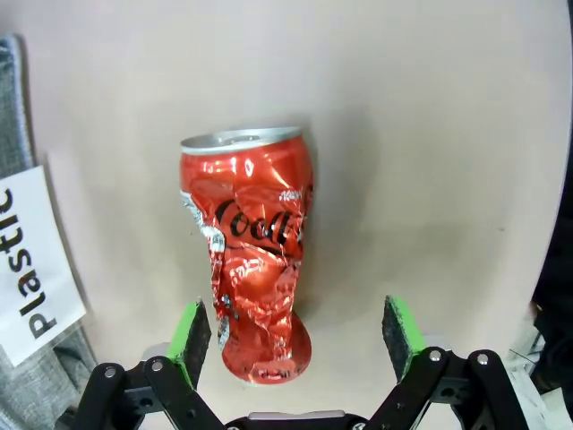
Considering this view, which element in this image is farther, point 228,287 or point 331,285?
point 331,285

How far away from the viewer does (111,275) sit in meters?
0.19

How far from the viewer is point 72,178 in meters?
0.17

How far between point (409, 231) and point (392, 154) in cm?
4.4

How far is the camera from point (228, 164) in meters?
0.12

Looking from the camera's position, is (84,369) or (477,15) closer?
(477,15)

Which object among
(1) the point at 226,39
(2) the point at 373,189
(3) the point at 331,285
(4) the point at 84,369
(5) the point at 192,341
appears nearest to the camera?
(5) the point at 192,341

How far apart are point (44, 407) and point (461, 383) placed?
0.823ft

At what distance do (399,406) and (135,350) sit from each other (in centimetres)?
21.0

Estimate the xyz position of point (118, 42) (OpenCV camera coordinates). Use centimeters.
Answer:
(-9.0, -9.7, 14.1)

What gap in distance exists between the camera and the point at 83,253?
18.8cm

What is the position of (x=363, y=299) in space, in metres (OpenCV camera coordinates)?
(0.046, 0.046, 0.187)

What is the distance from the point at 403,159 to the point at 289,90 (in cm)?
6.6

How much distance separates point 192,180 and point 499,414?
0.425 feet

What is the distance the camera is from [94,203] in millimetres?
175

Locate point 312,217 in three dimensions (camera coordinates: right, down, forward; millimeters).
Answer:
(13, -3, 171)

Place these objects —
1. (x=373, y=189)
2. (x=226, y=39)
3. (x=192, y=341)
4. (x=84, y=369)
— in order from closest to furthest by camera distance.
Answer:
1. (x=192, y=341)
2. (x=226, y=39)
3. (x=373, y=189)
4. (x=84, y=369)

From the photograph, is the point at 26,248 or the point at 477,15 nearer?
the point at 477,15

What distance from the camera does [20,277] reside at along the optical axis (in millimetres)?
148

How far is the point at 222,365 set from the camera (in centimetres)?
21.4

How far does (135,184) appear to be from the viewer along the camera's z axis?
169 mm

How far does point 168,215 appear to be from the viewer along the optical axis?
17.5 centimetres

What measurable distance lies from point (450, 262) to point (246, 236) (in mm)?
122
